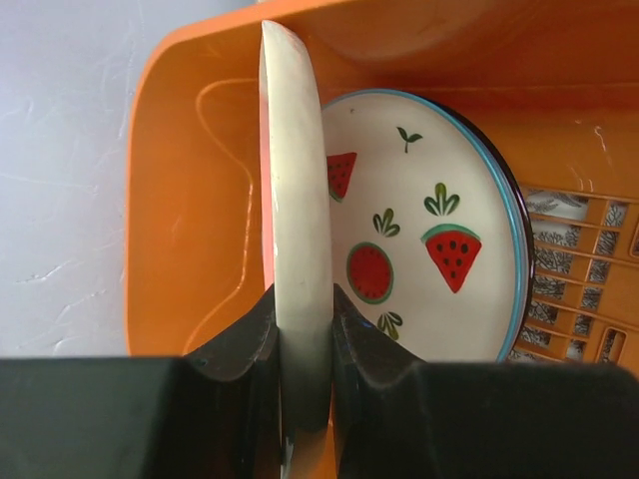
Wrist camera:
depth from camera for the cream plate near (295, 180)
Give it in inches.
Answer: 3.8 inches
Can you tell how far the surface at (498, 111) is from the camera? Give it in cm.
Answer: 23.0 centimeters
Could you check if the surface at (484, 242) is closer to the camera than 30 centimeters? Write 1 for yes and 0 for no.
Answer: 1
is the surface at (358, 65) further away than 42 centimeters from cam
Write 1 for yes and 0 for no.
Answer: 0
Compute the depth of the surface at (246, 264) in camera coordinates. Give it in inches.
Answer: 14.5 inches
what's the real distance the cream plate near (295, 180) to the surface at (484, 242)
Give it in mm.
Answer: 106 millimeters
